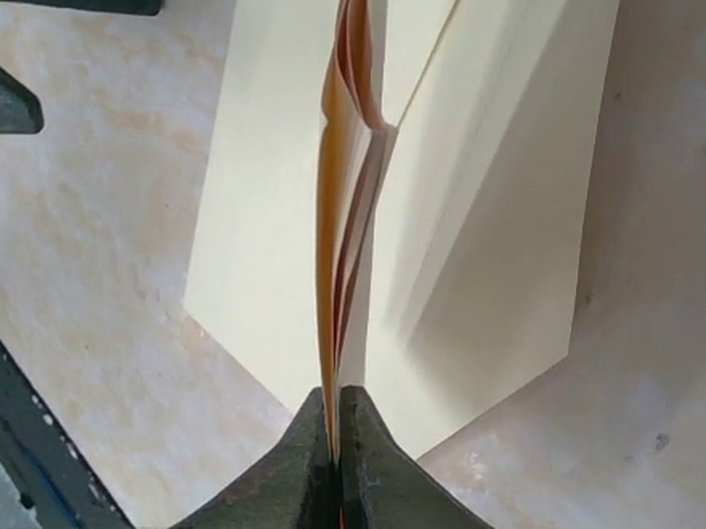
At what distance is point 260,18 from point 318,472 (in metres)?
0.196

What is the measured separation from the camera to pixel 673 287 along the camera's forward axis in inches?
6.95

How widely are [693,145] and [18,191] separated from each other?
381 millimetres

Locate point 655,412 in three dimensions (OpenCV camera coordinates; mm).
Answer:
(83, 41, 187)

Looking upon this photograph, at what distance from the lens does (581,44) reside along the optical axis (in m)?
0.178

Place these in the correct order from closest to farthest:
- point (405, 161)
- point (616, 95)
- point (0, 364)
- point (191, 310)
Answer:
1. point (616, 95)
2. point (405, 161)
3. point (191, 310)
4. point (0, 364)

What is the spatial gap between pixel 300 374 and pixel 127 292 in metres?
0.129

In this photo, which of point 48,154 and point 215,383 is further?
point 48,154

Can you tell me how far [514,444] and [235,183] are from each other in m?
0.148

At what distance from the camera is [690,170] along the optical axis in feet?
0.550

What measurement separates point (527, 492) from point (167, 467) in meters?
0.229

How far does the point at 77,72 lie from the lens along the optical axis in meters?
0.342

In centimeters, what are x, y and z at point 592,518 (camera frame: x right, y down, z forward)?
(7.4, 7.8, 20.8)

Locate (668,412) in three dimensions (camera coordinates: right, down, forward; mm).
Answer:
(85, 40, 184)

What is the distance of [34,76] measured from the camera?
0.373m

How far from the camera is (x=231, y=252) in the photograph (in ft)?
0.965

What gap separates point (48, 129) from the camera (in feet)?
1.235

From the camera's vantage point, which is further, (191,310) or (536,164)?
(191,310)

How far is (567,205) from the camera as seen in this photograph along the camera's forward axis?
19.1 cm

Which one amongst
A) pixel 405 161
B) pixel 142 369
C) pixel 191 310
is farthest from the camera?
pixel 142 369

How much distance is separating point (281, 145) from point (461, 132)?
7.8 centimetres

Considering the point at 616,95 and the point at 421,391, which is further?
the point at 421,391

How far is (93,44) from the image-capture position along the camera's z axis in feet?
1.076
